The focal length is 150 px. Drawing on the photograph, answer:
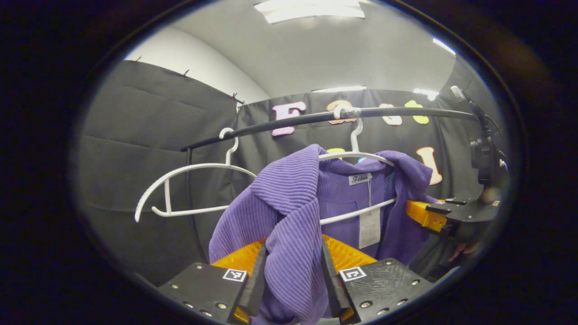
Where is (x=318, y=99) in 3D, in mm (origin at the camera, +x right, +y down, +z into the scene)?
(235, -608, 1061)

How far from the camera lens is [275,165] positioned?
14.2 cm

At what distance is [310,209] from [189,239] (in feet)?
3.17

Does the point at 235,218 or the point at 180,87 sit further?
the point at 180,87

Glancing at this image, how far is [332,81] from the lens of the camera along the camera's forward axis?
2420 millimetres

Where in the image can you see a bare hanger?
[189, 189]

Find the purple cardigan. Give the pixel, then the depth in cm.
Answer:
(293, 203), 10.7 cm

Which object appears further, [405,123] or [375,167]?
[405,123]

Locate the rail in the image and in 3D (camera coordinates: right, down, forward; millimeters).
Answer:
[316, 118], at (48, -94, 246)

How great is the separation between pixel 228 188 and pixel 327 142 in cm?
81.4

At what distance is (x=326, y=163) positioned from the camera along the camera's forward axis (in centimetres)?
18.1

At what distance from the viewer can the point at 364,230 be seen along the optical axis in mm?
179

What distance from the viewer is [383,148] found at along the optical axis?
0.74 metres

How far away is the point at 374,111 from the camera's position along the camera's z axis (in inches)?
8.40

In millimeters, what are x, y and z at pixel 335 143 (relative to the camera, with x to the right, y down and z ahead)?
(298, -149, 890)

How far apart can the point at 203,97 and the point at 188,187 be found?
40.21 inches

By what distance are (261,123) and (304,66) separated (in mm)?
1977

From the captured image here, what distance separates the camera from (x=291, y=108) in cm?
112.3

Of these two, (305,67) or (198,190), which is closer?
(198,190)

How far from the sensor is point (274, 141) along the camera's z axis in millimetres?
1057
